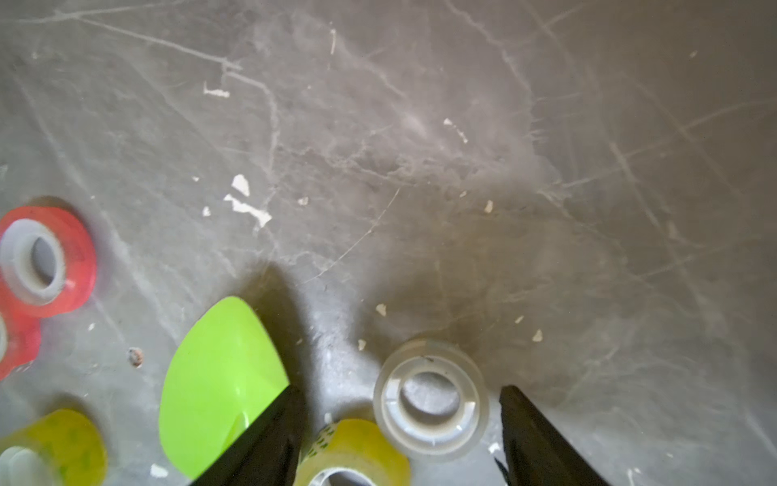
Question: Which item is closer to the fingertips of the robot's gripper, the bright green plastic trowel or the smaller stored roll at <430, 441>?
Answer: smaller stored roll

Question: Is the robot's gripper left of the yellow roll at <352, 449> in this frame? Reply YES or NO.
Answer: NO

